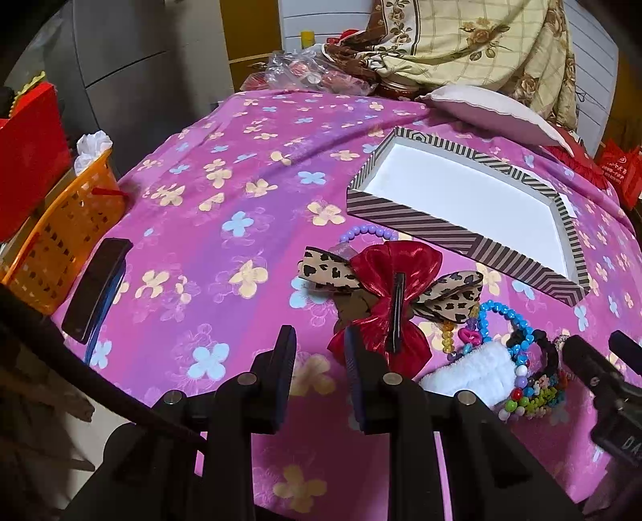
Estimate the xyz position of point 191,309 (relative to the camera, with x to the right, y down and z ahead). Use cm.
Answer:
(-12.7, 4.0, 21.5)

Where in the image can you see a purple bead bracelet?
(370, 230)

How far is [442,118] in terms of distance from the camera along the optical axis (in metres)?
0.489

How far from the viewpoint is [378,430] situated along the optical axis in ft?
0.218

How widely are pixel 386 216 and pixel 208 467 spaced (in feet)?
0.841

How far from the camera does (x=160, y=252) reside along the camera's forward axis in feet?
0.857

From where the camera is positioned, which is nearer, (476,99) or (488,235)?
(488,235)

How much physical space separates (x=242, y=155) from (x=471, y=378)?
0.451 meters

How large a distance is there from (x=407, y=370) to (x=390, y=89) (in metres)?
0.920

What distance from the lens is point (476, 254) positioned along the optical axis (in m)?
0.226

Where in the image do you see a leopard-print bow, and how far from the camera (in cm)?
(325, 273), 17.8 cm

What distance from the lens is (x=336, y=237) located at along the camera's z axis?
0.262 metres

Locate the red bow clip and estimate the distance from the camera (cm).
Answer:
[385,297], 16.4 cm

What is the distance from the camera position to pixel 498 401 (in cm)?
12.0

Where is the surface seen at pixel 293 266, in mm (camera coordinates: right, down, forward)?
(-28, -3, 241)

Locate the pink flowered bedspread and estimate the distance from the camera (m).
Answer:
[225,192], 0.310 m

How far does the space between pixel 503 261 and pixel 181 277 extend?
34.8cm

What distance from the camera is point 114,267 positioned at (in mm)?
239

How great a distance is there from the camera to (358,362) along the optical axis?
9.1cm

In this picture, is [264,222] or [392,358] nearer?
[392,358]
